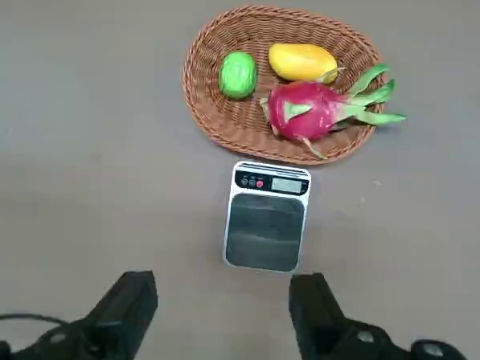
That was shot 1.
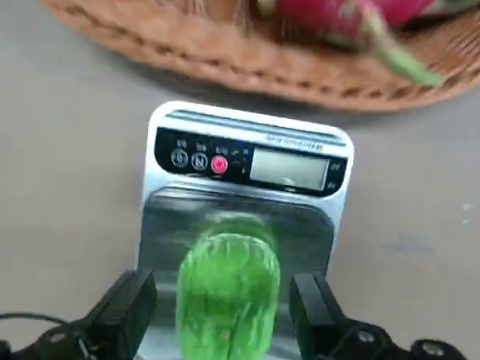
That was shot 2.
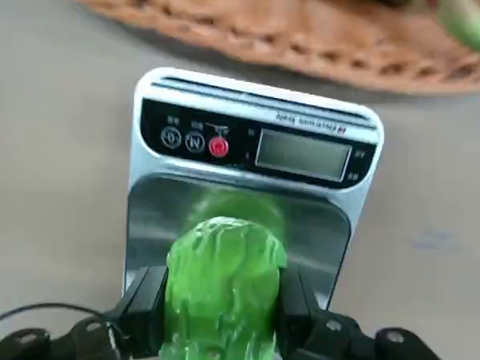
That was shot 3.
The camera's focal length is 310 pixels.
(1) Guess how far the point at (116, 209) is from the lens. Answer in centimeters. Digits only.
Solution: 22.5
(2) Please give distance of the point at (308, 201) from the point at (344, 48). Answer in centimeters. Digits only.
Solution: 9.2
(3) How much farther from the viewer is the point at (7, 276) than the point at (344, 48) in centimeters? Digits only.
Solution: 12.5
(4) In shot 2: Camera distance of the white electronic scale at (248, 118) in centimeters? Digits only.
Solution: 22.4
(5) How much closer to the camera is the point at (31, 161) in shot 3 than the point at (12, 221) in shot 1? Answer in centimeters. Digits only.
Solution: 42.4
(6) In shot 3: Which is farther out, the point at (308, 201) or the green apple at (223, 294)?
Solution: point at (308, 201)
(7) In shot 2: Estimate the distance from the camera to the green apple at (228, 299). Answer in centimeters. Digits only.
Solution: 15.7
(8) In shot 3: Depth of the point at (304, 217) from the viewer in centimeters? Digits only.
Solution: 19.2
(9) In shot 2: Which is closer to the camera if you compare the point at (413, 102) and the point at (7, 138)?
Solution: point at (413, 102)
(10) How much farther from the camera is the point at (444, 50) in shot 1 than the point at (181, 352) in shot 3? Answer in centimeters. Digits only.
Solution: 44.6
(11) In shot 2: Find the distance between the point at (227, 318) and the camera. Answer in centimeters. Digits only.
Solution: 15.5
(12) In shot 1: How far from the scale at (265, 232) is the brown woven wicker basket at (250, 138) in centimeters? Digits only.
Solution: 17.8
